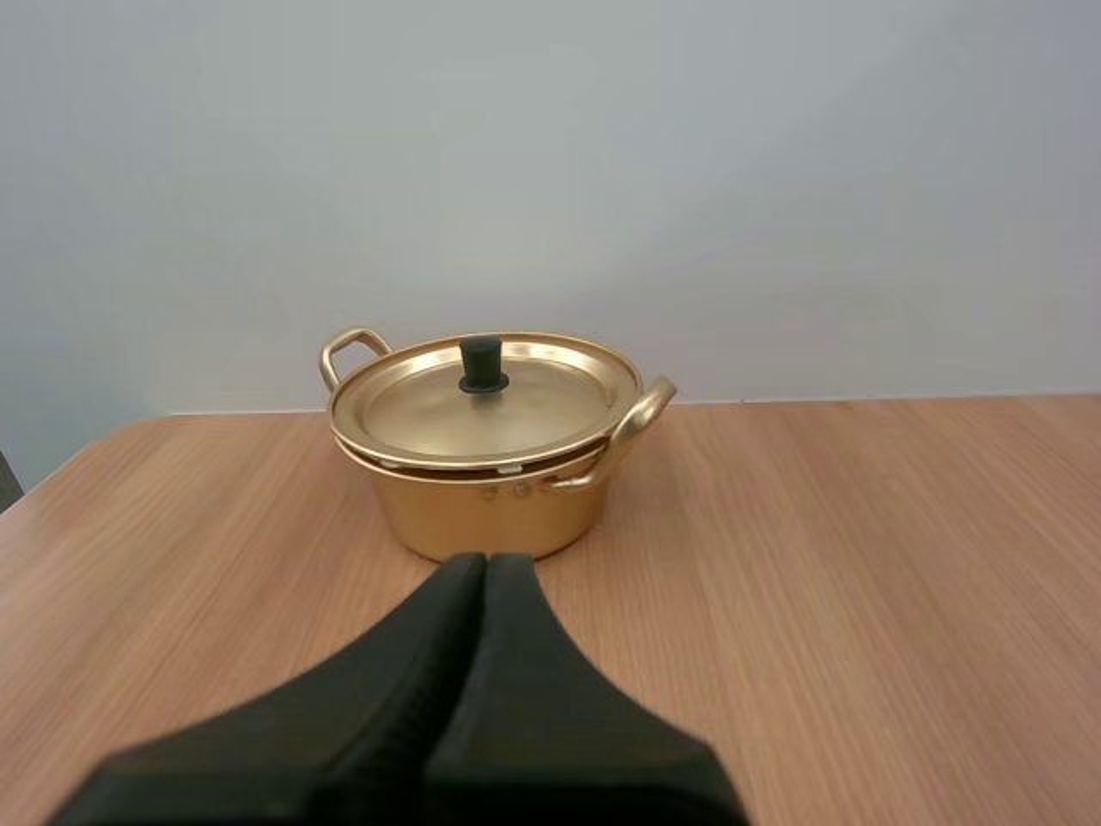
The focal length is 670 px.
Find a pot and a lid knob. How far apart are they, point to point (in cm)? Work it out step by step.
Pot: pixel (491, 437), depth ≈ 31.6 cm
Lid knob: pixel (479, 351), depth ≈ 35.7 cm
Gap in the image plane ≈ 4.5 cm
Depth gap = 35.7 − 31.6 = 4.1 cm
Straight-line distance = √(gap in the image plane² + depth gap²) = √(4.5² + 4.1²) = 6.1 cm
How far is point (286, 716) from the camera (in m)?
0.06
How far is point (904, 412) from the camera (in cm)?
47.7
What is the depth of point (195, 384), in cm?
50.6
